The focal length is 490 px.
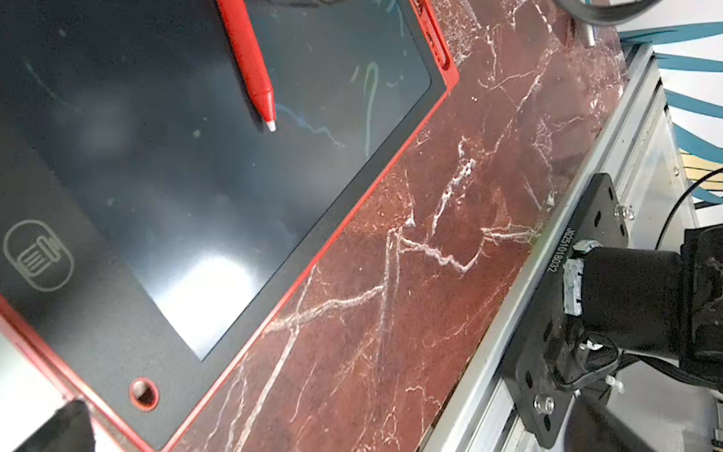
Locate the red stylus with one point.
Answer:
[236, 9]

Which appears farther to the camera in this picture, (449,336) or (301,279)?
(449,336)

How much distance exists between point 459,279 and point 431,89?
0.101m

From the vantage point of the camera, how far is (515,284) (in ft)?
1.103

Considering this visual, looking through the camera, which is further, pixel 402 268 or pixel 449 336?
pixel 449 336

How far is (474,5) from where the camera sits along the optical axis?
292 millimetres

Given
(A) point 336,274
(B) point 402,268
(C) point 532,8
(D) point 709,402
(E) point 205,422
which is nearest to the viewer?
(E) point 205,422

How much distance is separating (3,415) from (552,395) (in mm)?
303

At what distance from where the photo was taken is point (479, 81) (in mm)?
298

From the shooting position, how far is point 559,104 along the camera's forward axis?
1.241 ft

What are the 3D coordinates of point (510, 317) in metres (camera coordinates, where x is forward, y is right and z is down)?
(0.326, 0.092, 0.050)

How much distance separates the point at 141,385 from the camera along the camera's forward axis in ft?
0.520

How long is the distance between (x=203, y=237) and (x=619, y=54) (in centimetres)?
45.4

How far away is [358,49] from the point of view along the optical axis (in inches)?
8.59

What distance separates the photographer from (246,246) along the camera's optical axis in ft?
0.596

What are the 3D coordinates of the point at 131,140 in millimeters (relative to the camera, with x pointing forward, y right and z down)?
(149, -73, -26)

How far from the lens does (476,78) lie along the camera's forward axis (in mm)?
296

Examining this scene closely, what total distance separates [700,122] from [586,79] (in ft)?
0.785
